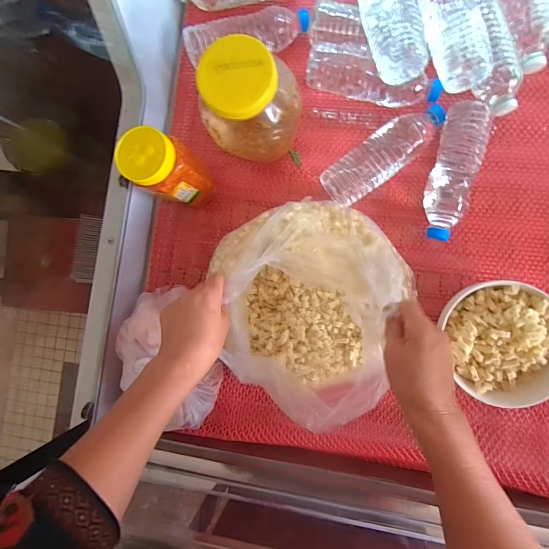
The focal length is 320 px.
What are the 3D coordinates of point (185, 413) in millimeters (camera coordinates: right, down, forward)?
(-124, 194, 482)

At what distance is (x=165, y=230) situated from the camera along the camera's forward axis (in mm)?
577

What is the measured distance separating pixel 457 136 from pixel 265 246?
321 mm

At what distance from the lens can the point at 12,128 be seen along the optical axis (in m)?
0.587

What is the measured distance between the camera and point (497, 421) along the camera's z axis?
46.9cm

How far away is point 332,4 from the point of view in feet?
1.500

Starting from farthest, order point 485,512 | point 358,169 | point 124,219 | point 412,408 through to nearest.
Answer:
point 124,219, point 358,169, point 412,408, point 485,512

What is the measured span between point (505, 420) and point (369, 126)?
0.496 meters

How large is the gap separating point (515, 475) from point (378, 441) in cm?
19.4

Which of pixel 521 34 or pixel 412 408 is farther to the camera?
pixel 521 34

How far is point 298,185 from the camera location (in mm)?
529

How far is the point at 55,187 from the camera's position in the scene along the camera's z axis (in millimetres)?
884

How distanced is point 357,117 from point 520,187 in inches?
10.88

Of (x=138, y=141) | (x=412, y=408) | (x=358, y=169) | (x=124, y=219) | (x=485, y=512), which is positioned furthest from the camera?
(x=124, y=219)

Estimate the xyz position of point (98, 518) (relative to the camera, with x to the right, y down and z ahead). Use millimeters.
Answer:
(-132, 183, 269)

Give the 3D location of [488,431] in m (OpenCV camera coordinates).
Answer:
(0.316, 0.229, 0.469)

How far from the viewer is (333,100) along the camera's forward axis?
0.512m

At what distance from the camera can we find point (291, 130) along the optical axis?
16.80 inches

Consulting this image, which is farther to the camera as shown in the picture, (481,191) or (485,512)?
(481,191)

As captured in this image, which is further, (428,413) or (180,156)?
(180,156)

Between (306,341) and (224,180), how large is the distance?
29.7cm

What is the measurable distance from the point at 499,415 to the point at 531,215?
0.303m

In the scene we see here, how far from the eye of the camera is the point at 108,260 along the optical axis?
0.517 metres
